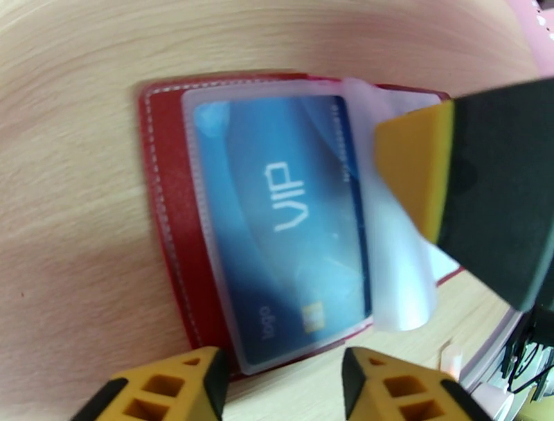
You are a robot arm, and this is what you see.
Please determine whether pixel (423, 302) is closer to the camera than pixel (131, 43). (Y/N)
N.

Tell me how far into the scene pixel (289, 379) sits, measured from the camera. Measure in cm. A rough figure will do. Write numbers in words.
Eleven centimetres.

Which sits further from the lens, pixel (254, 91) or pixel (345, 336)?
Pixel (345, 336).

